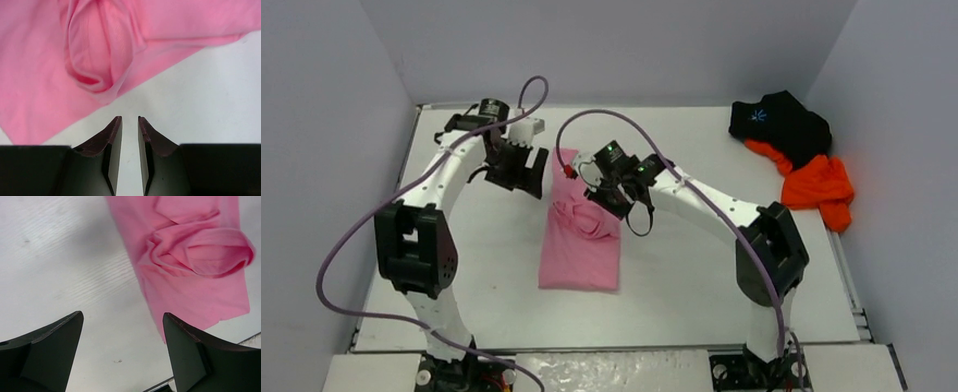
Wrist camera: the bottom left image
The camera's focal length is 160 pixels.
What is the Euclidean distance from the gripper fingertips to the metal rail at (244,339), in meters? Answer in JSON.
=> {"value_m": 0.400}
